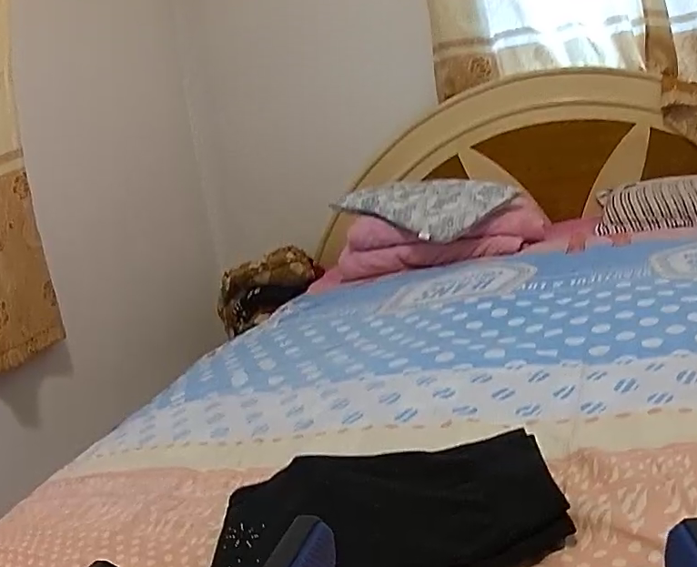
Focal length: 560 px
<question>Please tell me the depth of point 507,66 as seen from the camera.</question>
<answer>Estimated at 1792 millimetres.</answer>
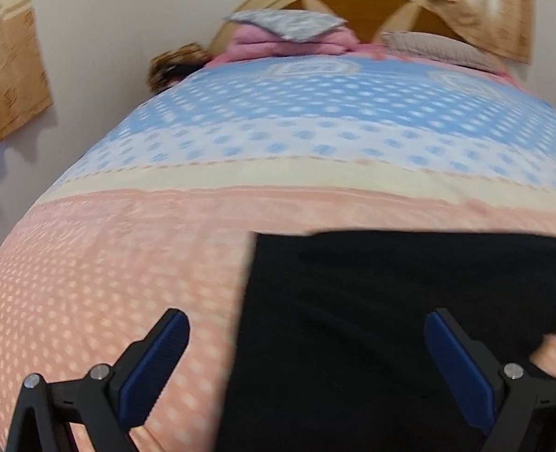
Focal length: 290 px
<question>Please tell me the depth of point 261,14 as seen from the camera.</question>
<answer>Estimated at 1099 millimetres.</answer>
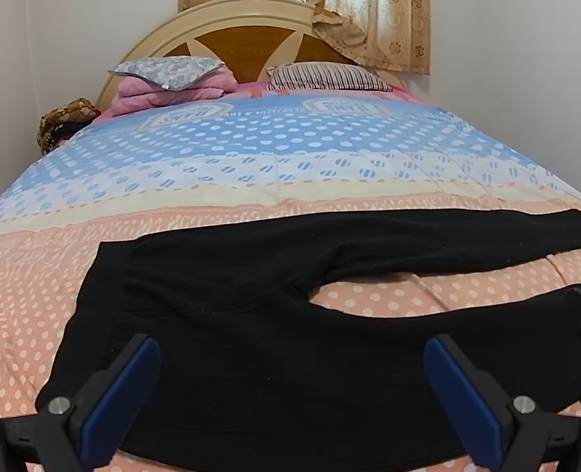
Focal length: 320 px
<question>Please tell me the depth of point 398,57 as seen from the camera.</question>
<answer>Estimated at 1597 millimetres.</answer>
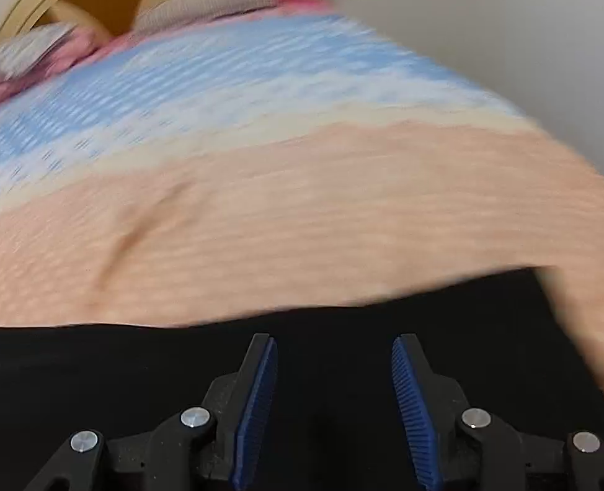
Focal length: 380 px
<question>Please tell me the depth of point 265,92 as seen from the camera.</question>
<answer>Estimated at 554 millimetres.</answer>
